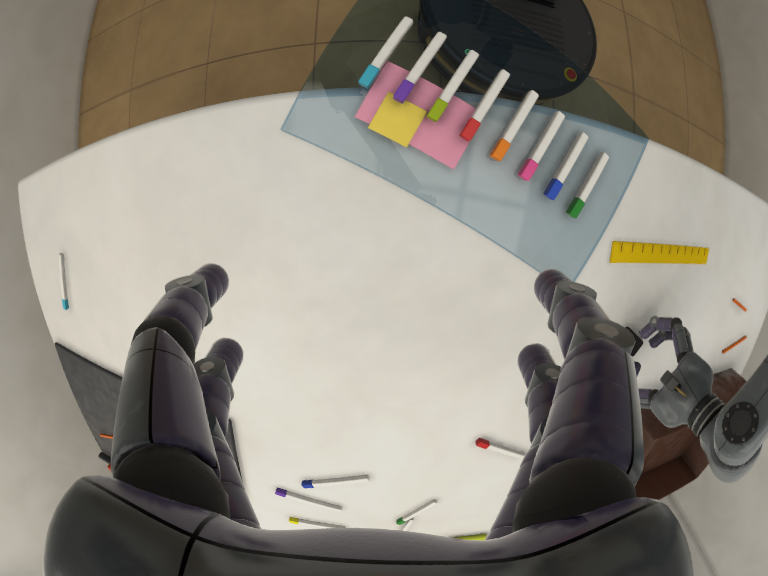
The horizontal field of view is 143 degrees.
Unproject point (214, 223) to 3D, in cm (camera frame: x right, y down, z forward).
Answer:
(-22.6, -8.6, 36.2)

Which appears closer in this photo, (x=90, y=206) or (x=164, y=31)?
(x=90, y=206)

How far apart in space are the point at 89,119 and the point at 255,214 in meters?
1.610

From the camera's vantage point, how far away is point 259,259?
14.98 inches

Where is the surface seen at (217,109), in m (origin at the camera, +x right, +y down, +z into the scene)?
(-0.213, -0.228, 0.308)

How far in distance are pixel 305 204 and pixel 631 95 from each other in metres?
1.481

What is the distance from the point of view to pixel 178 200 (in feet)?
1.145

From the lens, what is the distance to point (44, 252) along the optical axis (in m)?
0.370

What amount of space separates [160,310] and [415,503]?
71.3 cm

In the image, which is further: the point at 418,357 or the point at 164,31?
the point at 164,31

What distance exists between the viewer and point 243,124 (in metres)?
0.317

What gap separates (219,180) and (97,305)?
38.8 centimetres

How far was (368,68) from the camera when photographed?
280mm

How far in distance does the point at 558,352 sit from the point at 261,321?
0.457 metres

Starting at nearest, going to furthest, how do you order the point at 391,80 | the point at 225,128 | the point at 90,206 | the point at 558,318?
the point at 558,318
the point at 391,80
the point at 225,128
the point at 90,206

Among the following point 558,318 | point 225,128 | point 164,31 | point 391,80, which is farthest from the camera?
point 164,31

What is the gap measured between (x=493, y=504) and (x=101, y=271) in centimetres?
98.6

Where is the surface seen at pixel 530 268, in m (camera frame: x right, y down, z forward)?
(0.197, -0.026, 0.382)

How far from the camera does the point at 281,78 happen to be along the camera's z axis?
0.895 m

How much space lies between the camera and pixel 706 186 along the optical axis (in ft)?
1.038

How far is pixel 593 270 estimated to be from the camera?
38.1cm

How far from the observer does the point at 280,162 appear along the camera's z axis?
336 mm

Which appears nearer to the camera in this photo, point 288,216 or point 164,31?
point 288,216
